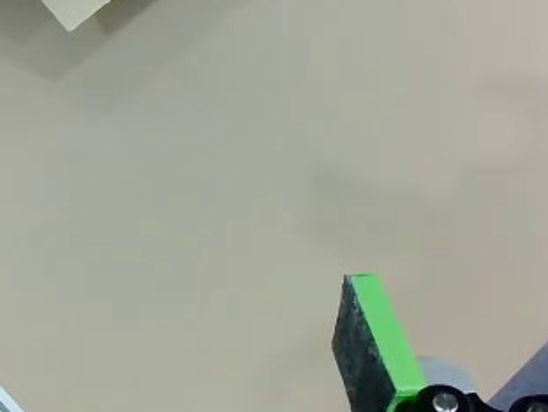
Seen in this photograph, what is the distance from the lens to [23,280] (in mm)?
381

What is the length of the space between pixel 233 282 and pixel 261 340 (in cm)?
4.3

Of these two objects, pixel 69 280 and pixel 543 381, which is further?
pixel 543 381

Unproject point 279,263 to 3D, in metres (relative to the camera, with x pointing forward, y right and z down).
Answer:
(0.401, 0.004, 0.036)

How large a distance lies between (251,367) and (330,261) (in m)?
0.085

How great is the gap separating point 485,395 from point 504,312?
6.2 cm

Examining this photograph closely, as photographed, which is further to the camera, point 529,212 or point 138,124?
point 529,212

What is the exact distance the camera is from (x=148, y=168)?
1.260ft

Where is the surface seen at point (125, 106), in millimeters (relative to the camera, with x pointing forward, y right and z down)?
(378, -90, -61)

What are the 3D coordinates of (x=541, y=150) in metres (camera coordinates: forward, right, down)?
(0.419, 0.189, -0.034)

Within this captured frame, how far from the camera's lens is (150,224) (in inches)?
15.27

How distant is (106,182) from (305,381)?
18.3 centimetres

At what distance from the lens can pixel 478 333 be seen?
426 millimetres

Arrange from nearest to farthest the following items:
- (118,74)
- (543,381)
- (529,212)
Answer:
1. (118,74)
2. (529,212)
3. (543,381)

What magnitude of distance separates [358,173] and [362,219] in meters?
0.029

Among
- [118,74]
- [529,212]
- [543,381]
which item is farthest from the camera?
[543,381]

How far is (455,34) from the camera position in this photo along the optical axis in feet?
1.319

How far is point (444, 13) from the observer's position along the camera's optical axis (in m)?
0.400

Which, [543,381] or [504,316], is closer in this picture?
[504,316]

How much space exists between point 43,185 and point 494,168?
11.61 inches

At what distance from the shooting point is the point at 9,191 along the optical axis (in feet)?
1.227

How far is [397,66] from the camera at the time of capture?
0.398 metres

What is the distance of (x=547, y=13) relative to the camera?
411 mm
